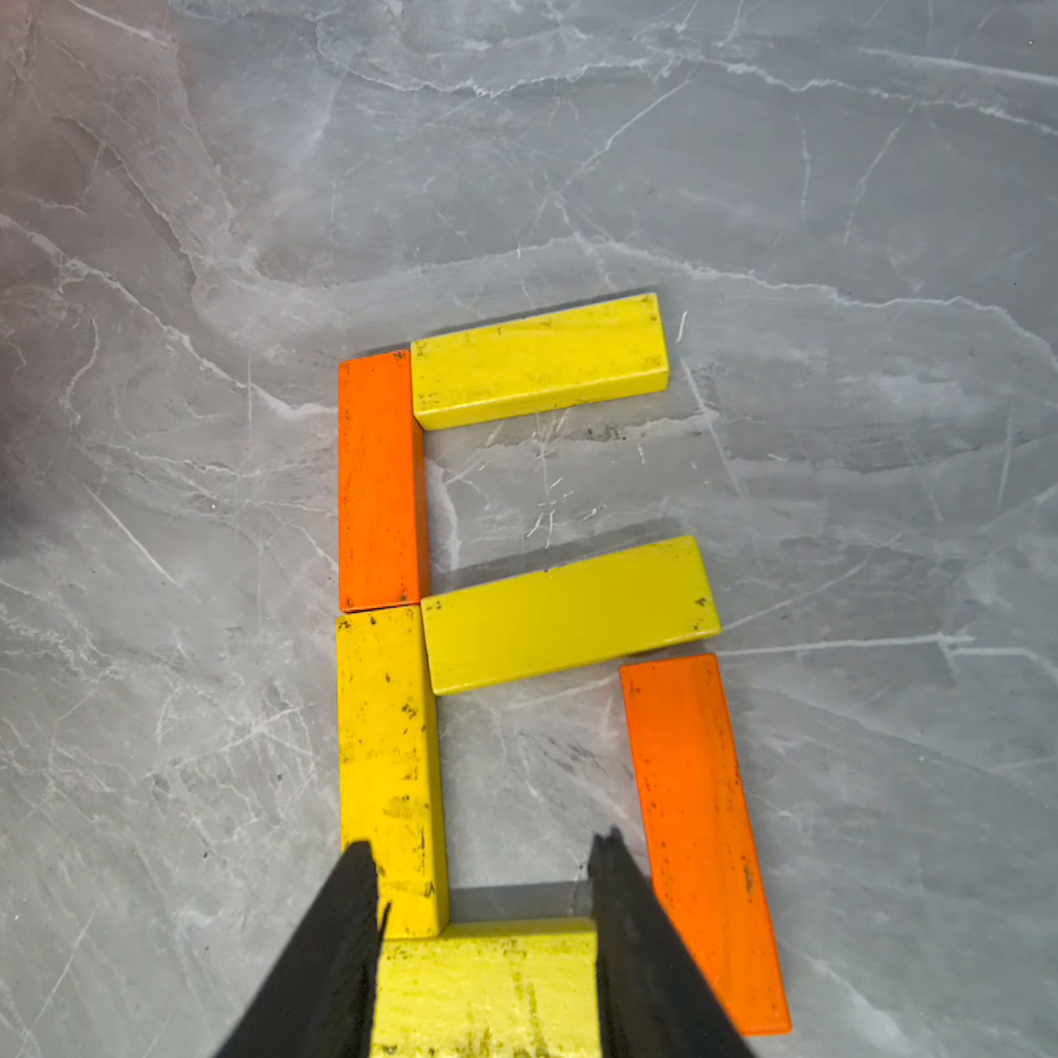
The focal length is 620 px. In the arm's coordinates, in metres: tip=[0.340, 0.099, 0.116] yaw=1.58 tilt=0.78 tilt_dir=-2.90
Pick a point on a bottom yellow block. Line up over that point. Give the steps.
Bottom yellow block: at (482, 997)
Where the gripper would land: (562, 801)
Error right in the picture ≈ -0.022 m
Error up in the picture ≈ -0.047 m
Picture right, in the arm's axes = (cos(yaw), sin(yaw)) = (cos(1.58), sin(1.58)) = (-0.009, 1.000)
Picture up, in the arm's axes = (-sin(yaw), cos(yaw)) = (-1.000, -0.009)
Move = error right · picture right + error up · picture up = -0.022 · (-0.009, 1.000) + (-0.047) · (-1.000, -0.009) = (0.047, -0.022) m
Goal = tip + move = (0.340, 0.099) + (0.047, -0.022) = (0.387, 0.077) m
Distance to move = √(0.047² + (-0.022)²) = 0.052 m
Lined up before the move (within 0.02 m)? 0.052 ≥ 0.02, so no
